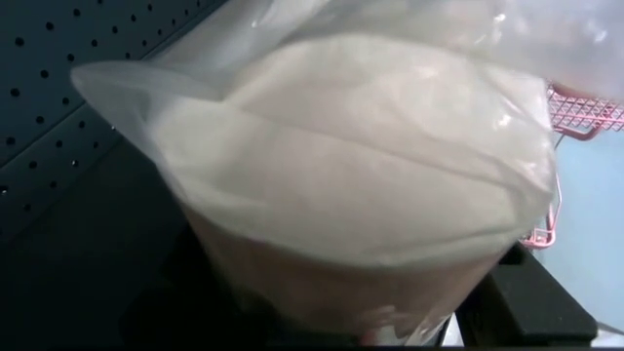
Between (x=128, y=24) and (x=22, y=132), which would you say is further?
(x=128, y=24)

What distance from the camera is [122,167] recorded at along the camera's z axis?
28.6 centimetres

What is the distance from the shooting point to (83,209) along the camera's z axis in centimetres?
25.9

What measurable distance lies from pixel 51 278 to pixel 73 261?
0.02m

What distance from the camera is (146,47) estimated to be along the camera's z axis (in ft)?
1.02

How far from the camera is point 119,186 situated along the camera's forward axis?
0.28 meters

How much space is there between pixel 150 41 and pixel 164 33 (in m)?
0.02

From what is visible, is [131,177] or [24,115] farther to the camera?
[131,177]

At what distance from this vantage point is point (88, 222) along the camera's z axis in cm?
25.5

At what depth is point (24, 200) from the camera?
0.759ft

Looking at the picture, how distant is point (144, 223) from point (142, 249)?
23 millimetres

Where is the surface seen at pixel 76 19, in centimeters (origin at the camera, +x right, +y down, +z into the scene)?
(-18.9, -12.9, 25.5)

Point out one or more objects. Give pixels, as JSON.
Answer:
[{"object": "pink cart", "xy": [590, 107]}]

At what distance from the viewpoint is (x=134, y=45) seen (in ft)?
0.98

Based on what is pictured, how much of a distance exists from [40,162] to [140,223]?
0.276 ft

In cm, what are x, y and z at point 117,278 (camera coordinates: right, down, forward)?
(-14.1, 7.0, 23.1)

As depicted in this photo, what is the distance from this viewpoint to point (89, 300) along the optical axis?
0.22m
